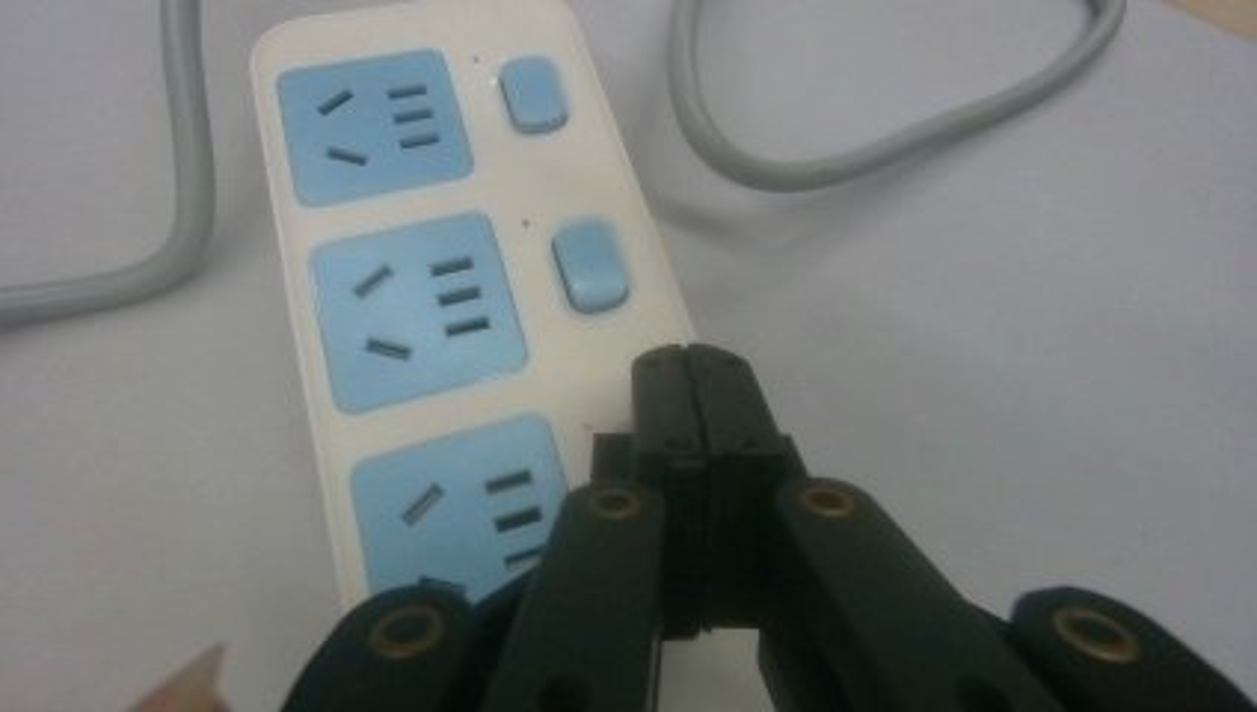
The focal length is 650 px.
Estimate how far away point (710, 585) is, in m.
0.079
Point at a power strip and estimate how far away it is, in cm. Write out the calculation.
Pixel: (478, 274)
Opposite edges: (295, 327), (666, 259)
Size in pixels = √((666 - 295)² + (327 - 259)²) = 377 px
Actual size ≈ 6.8 cm
Depth = focal length × actual size / size in pixels = 650 × 6.8 / 377 = 11.7 cm
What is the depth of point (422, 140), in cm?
12.8
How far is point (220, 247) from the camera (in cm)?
14.6
